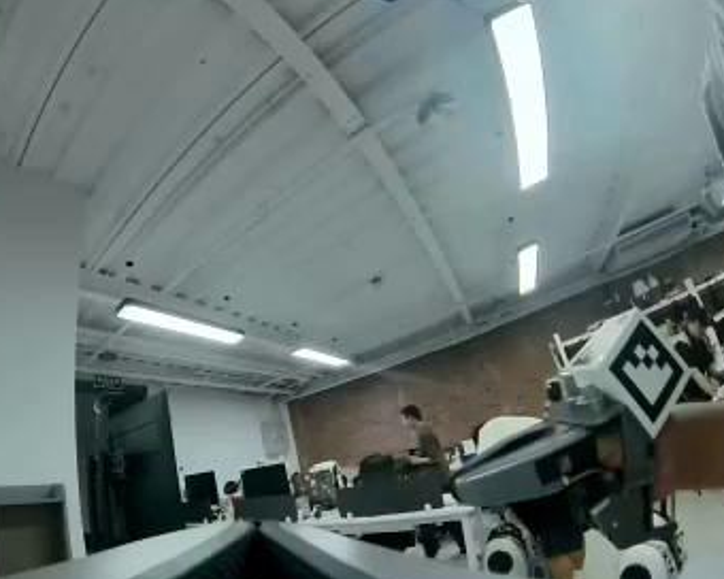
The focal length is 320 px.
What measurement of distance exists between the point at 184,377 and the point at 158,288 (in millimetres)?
1711

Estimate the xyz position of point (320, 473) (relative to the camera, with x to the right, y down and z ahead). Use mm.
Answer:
(-288, 1609, 2540)

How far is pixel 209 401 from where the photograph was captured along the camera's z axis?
3829 mm

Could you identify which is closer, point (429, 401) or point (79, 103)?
point (79, 103)

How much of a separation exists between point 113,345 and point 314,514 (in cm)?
256.3

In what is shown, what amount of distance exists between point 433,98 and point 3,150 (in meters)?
2.280

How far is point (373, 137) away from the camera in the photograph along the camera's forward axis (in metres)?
1.766

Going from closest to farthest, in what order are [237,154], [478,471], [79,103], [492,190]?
[478,471] → [79,103] → [237,154] → [492,190]

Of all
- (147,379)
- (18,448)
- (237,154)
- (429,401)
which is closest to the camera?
(18,448)

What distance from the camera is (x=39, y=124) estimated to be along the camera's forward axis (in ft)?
3.308

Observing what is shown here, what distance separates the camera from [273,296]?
320.8cm

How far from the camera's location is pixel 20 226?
3.118 feet

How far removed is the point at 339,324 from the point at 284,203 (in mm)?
2327

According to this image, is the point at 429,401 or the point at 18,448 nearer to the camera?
the point at 18,448

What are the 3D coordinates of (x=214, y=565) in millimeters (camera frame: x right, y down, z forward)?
(-36, 76, 61)

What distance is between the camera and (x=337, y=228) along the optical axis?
2.667 metres

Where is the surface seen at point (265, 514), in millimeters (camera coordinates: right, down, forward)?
(-755, 1997, 2324)

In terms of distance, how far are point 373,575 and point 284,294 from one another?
3.266 meters

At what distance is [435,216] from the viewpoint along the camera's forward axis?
2897 mm

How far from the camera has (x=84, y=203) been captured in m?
1.363

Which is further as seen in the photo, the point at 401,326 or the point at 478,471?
the point at 401,326

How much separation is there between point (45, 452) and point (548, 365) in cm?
546.3

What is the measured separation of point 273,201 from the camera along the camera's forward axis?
2150 millimetres
